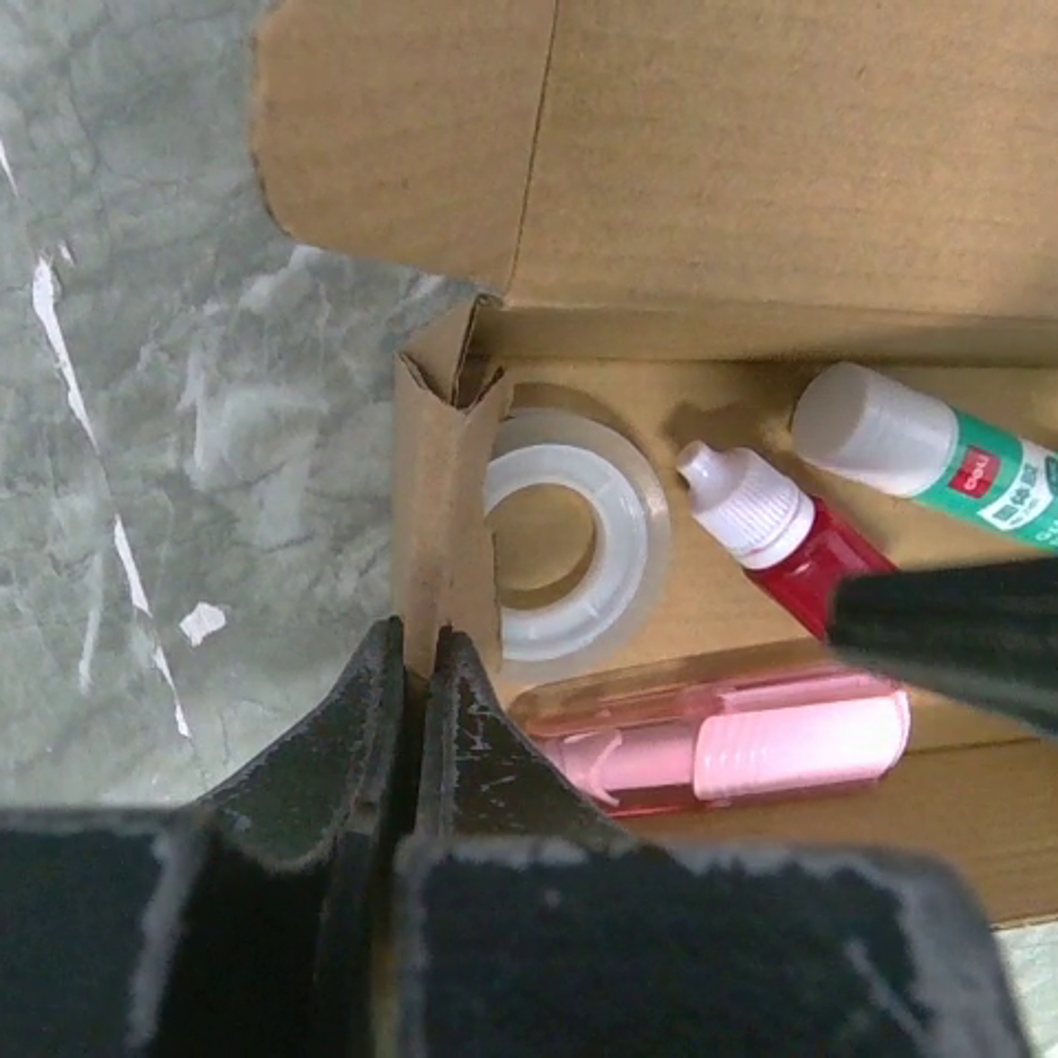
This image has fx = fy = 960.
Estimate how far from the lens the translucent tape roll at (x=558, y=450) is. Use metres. 0.166 metres
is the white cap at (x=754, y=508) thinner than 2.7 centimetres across Yes
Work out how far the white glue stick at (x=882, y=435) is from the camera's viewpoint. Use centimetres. 16.1 centimetres
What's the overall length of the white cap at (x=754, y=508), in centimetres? 2.6 centimetres
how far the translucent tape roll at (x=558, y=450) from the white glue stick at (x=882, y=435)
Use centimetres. 5.5 centimetres
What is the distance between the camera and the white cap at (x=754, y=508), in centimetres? 16.3 centimetres
